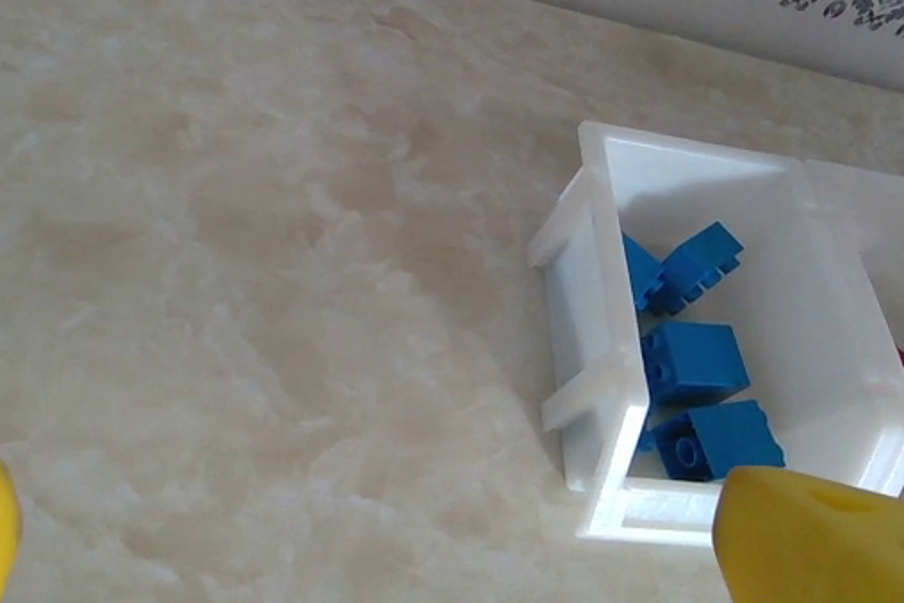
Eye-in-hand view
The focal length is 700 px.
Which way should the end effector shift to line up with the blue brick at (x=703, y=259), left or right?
right
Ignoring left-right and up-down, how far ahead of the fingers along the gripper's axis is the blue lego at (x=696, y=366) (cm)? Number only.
20.1
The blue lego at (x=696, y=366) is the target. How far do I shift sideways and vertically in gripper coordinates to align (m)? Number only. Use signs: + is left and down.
-0.155, 0.124
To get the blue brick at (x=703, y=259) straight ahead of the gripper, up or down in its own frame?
down
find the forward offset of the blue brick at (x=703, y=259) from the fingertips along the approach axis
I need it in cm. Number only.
23.9
